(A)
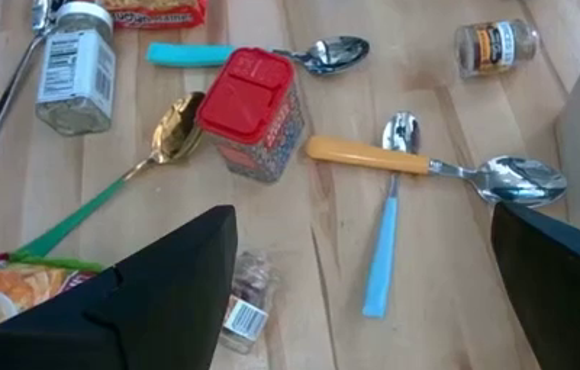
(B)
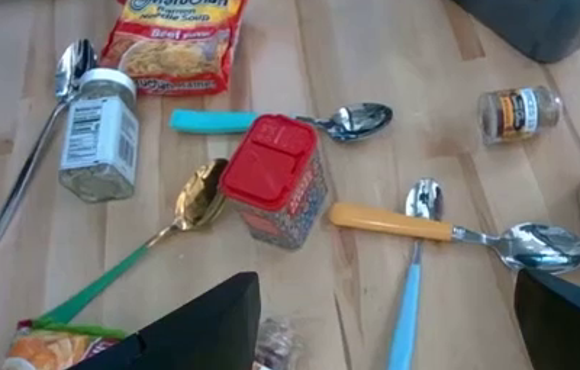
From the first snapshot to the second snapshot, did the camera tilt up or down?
up
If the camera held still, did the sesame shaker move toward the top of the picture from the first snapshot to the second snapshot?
no
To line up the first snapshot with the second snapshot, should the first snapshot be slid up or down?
down
